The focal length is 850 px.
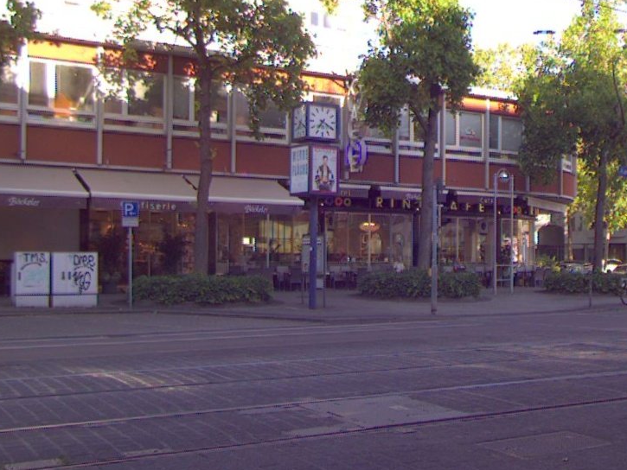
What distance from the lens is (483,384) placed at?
8.40m

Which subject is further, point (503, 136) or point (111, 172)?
point (503, 136)

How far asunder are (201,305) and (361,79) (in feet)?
31.9

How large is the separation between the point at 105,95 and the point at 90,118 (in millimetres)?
6263

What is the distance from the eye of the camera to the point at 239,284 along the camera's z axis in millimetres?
24195

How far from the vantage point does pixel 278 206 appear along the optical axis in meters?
28.7

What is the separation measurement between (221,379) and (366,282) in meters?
19.4

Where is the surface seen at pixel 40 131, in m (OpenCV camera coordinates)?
(-8.33, -3.04, 27.43)

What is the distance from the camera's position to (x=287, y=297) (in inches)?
988

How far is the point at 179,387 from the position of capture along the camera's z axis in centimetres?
859

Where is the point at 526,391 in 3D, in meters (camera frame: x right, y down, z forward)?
(2.07, 1.46, 8.06)

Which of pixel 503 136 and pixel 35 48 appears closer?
pixel 35 48

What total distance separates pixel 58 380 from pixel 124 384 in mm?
748

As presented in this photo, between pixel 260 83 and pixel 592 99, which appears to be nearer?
pixel 260 83

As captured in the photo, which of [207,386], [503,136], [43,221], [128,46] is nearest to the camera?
[207,386]

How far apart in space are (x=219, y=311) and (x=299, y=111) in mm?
5653

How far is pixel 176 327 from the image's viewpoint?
1778cm

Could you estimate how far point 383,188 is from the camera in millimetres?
33189

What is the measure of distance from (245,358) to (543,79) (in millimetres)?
25260

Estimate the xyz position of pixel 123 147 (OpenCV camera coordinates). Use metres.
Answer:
(-6.08, -2.74, 28.59)

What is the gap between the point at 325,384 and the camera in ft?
28.8

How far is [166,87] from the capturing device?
2919cm

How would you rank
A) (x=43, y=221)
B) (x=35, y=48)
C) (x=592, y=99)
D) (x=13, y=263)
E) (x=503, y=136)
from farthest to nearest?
(x=503, y=136)
(x=592, y=99)
(x=43, y=221)
(x=35, y=48)
(x=13, y=263)
